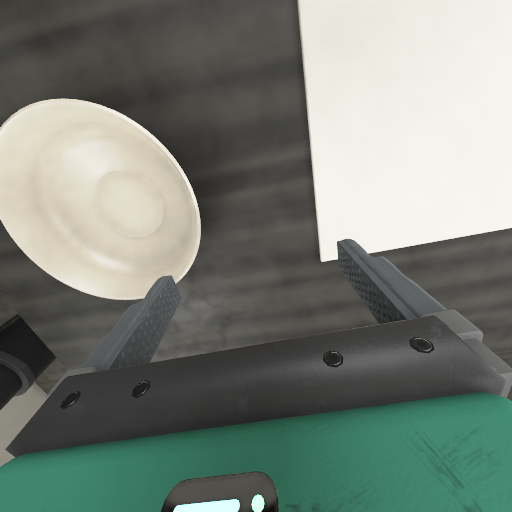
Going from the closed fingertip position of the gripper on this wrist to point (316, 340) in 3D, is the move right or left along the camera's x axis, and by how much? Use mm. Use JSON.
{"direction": "right", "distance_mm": 17}

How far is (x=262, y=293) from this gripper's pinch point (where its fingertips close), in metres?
0.113

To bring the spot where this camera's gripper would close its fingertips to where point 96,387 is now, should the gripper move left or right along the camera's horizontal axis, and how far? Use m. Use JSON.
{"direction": "left", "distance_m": 0.044}

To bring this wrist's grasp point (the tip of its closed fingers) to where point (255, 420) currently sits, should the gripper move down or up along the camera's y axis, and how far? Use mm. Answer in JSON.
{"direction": "down", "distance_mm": 25}

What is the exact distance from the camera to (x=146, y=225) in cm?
21.6

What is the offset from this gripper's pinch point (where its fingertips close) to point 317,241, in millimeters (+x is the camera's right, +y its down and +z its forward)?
(64, -25, 79)

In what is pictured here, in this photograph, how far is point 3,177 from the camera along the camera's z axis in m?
0.160

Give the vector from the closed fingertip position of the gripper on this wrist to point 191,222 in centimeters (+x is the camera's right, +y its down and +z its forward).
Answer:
(-5.6, -4.0, 4.5)

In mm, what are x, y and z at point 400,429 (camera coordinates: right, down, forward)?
(25, 30, 39)

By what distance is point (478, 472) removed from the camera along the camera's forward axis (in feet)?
0.107

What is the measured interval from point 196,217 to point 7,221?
14.4cm

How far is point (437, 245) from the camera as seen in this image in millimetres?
234

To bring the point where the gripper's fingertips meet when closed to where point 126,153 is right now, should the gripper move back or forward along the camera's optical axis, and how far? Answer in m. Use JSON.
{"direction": "forward", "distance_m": 0.031}

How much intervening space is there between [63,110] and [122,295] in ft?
0.460

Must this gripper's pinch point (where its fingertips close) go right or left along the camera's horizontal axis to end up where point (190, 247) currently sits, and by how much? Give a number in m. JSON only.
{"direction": "left", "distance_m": 0.055}

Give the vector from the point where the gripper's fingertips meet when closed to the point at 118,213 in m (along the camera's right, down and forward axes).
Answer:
(-0.128, -0.050, 0.059)

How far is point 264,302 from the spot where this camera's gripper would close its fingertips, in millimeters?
122

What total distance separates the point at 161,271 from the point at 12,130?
135mm

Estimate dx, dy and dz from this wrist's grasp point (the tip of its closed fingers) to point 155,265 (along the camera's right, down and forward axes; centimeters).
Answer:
(-9.7, -0.1, 6.8)

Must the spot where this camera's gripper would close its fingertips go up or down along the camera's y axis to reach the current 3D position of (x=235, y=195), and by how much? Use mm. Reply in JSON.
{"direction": "up", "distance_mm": 67}
